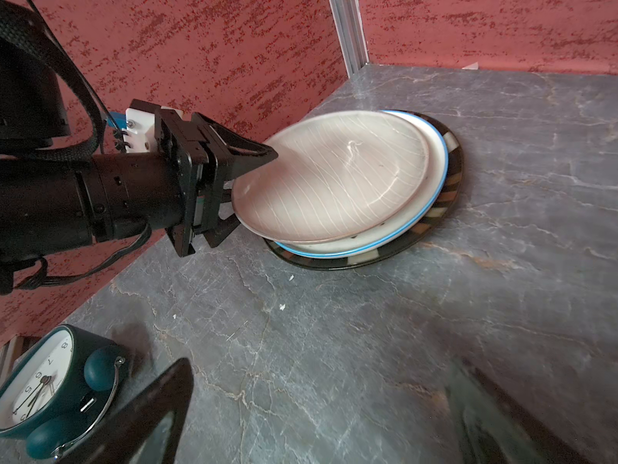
vertical gripper-frame offset to the teal clock at pixel (41, 385)? If it isn't there, say "none".
Answer:
Down by 0.140 m.
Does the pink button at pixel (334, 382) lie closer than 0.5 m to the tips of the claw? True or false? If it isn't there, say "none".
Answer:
none
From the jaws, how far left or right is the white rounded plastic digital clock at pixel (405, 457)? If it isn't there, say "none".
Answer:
none
